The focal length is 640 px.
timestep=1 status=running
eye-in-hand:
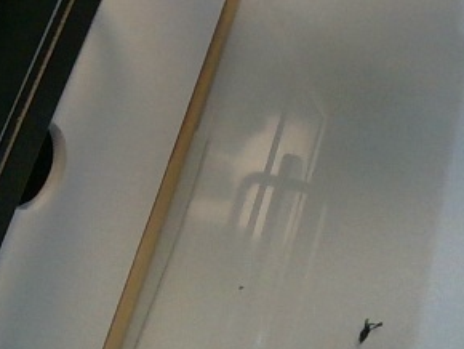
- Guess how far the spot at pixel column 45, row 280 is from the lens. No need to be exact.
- Approximately 283 mm
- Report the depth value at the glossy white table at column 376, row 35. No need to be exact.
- Approximately 367 mm
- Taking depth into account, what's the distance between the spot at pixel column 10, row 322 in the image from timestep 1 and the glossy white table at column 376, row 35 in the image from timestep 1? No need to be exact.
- Approximately 246 mm
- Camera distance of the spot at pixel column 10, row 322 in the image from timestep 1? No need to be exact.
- Approximately 266 mm
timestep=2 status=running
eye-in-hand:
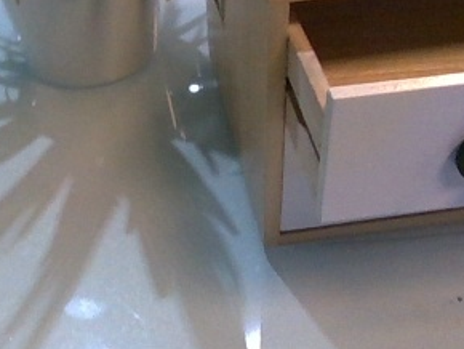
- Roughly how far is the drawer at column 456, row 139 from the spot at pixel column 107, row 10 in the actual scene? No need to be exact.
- Approximately 357 mm
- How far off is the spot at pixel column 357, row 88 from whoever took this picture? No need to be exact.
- Approximately 279 mm
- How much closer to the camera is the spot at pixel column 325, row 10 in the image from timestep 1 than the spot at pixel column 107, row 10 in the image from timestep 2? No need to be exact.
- 172 mm
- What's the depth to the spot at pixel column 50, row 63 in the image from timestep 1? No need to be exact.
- Approximately 210 mm
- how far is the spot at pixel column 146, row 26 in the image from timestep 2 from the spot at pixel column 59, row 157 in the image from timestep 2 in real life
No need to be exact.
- Approximately 157 mm
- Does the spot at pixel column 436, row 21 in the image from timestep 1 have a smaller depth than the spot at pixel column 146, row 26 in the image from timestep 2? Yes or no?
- Yes
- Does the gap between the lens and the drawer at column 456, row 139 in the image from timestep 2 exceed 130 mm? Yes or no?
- Yes
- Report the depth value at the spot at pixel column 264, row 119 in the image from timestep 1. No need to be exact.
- Approximately 374 mm
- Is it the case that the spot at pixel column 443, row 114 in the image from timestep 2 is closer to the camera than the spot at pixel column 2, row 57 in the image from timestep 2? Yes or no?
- Yes
